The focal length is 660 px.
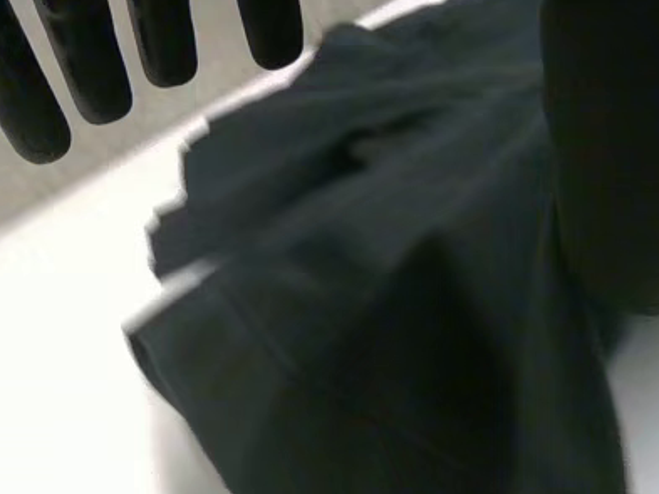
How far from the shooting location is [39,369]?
0.45 meters

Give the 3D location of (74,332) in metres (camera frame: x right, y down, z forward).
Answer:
(-0.188, 0.063, 0.469)

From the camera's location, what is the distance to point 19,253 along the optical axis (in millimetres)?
584

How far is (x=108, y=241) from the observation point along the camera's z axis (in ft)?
1.81

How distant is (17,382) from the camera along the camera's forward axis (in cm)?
44.4

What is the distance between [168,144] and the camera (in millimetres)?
653

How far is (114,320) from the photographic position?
18.35 inches

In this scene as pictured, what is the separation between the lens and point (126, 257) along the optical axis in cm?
52.4

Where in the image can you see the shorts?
[403,399]

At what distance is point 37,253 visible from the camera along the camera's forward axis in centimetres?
57.3
